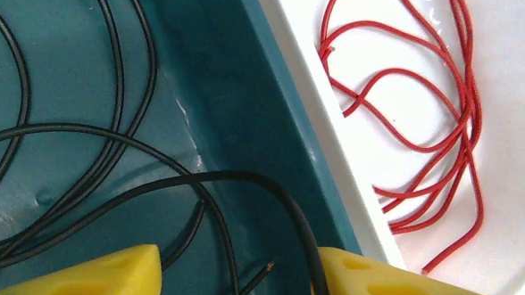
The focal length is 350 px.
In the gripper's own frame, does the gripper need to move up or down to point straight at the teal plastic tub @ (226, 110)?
up
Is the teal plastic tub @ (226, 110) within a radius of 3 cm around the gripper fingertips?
no
